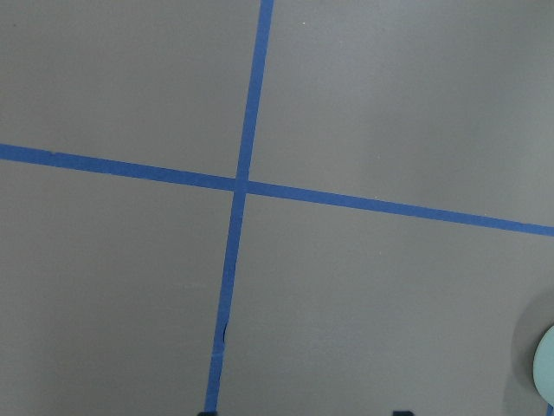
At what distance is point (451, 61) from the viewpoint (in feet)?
1.22

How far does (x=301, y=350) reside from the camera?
34.7 cm

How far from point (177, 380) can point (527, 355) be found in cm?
37.5

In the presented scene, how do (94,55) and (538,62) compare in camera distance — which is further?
(538,62)

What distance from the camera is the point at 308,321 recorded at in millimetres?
347

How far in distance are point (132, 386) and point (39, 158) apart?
0.18 metres

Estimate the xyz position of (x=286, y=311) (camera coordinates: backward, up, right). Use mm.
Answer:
(-340, -86, 8)

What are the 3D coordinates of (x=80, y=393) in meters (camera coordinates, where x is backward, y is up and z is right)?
(-0.292, -0.134, -0.144)

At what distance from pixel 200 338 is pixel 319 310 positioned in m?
0.10

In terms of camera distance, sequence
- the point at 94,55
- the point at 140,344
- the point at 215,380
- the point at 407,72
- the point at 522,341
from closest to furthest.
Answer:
the point at 94,55, the point at 140,344, the point at 215,380, the point at 407,72, the point at 522,341

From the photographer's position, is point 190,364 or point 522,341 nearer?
point 190,364

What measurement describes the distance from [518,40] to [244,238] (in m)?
0.34

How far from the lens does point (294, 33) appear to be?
32.1 centimetres

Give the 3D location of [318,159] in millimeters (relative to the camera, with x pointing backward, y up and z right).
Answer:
(-337, 43, 35)

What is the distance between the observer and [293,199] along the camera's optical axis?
333 millimetres

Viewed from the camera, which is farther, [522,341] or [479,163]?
[522,341]

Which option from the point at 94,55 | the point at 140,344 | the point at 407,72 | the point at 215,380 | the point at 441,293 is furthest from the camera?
the point at 441,293

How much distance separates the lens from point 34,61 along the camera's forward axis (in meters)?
0.27

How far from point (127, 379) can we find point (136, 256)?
0.09 m

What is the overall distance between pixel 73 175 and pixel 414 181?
11.14 inches

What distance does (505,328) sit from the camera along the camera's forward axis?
16.68 inches

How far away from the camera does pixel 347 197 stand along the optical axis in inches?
13.75

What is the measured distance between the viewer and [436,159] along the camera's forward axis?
1.233ft
